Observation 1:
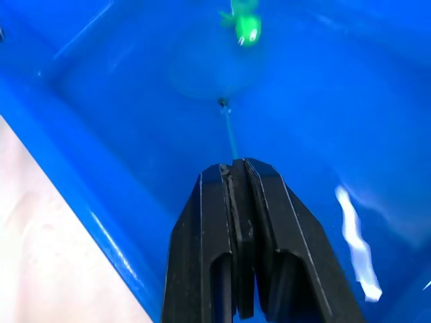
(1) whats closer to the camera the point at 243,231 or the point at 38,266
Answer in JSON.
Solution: {"answer": "point at 243,231"}
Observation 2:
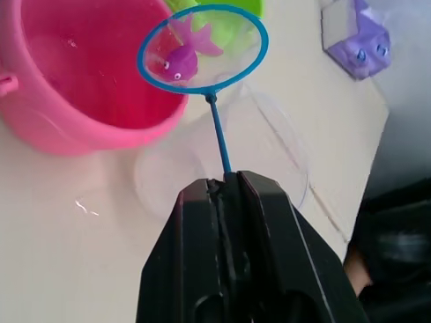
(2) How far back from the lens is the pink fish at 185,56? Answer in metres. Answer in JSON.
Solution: {"answer_m": 0.202}
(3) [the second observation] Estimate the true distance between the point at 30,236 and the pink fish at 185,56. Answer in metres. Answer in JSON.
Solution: {"answer_m": 0.152}
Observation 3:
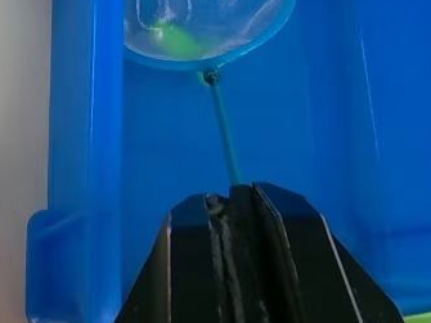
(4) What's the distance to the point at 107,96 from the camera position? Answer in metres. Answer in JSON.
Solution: {"answer_m": 0.140}
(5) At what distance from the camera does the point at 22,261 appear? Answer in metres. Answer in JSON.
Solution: {"answer_m": 0.191}
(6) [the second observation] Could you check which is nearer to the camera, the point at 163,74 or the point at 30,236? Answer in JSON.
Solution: {"answer": "point at 163,74"}
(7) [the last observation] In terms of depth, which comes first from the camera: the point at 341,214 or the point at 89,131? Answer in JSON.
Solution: {"answer": "point at 89,131"}
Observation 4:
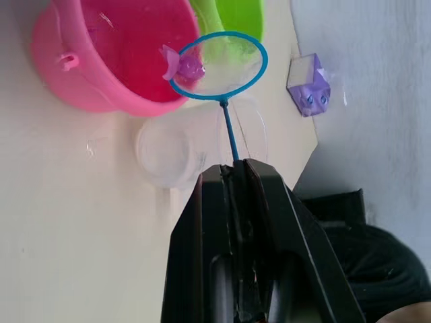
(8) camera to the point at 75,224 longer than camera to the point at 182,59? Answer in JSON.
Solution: {"answer": true}
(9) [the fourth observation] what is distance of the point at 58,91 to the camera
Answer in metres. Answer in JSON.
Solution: {"answer_m": 0.204}
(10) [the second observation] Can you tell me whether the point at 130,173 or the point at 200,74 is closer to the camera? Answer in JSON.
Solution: {"answer": "point at 200,74"}
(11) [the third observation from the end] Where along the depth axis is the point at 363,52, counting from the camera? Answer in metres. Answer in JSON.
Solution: {"answer_m": 0.638}
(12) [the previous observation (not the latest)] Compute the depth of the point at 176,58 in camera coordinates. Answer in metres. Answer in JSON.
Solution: {"answer_m": 0.212}
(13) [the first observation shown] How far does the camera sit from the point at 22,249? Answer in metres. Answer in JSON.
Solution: {"answer_m": 0.196}
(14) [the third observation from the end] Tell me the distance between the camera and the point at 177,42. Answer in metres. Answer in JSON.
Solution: {"answer_m": 0.202}
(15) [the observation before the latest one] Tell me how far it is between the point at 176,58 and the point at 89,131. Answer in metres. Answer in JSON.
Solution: {"answer_m": 0.084}
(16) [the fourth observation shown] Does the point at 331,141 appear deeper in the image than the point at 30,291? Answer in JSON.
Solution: {"answer": true}
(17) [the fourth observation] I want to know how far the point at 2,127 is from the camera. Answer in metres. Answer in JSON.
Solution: {"answer_m": 0.182}
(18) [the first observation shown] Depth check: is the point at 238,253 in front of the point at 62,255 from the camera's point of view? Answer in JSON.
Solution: {"answer": true}
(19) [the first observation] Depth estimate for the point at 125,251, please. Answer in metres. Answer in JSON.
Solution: {"answer_m": 0.093}
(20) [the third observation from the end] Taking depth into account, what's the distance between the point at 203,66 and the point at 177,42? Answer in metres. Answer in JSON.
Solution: {"answer_m": 0.021}
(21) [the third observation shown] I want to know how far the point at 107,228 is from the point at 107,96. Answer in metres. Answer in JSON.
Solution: {"answer_m": 0.036}
